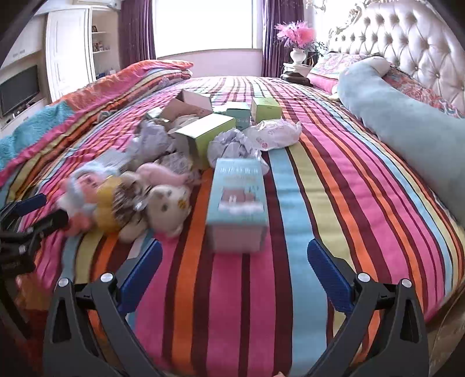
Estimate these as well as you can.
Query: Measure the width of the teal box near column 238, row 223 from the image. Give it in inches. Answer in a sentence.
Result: The width of the teal box near column 238, row 223 is 1.8 inches.
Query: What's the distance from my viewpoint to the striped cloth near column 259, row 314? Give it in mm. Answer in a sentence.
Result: Measured from the camera, the striped cloth near column 259, row 314 is 115 millimetres away.
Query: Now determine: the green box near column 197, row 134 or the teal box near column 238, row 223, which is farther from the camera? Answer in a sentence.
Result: Between the teal box near column 238, row 223 and the green box near column 197, row 134, the one that lies farther from the camera is the green box.
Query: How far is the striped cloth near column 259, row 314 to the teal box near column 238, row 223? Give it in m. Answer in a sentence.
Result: The distance of the striped cloth near column 259, row 314 from the teal box near column 238, row 223 is about 0.077 metres.
